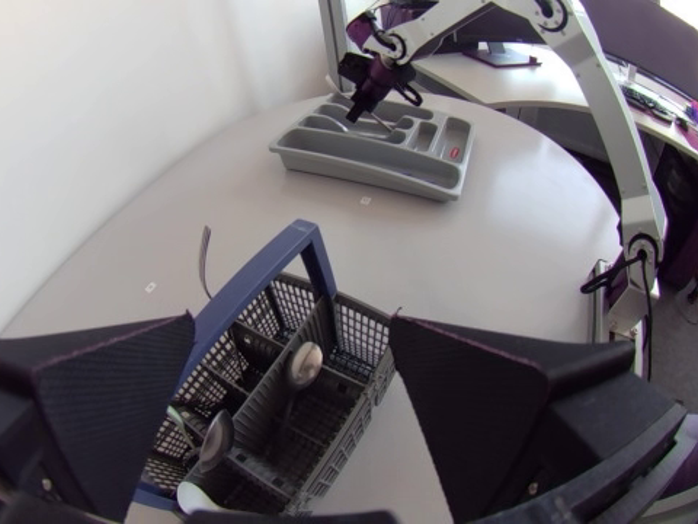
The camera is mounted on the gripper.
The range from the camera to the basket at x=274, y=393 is 25 cm.
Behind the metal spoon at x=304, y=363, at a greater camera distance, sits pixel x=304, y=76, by 81 cm.
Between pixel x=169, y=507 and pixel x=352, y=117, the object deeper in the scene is pixel x=352, y=117.
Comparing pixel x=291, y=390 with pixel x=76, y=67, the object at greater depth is pixel x=76, y=67.
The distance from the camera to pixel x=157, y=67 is 56 cm.
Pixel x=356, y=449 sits 30 cm from the camera.
